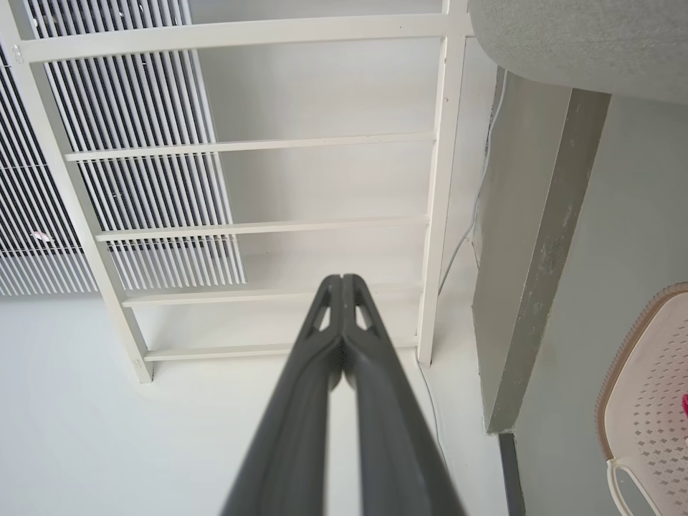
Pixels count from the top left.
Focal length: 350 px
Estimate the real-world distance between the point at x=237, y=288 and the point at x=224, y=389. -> about 30.0cm
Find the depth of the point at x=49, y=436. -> about 97.7cm
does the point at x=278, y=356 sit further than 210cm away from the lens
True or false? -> false
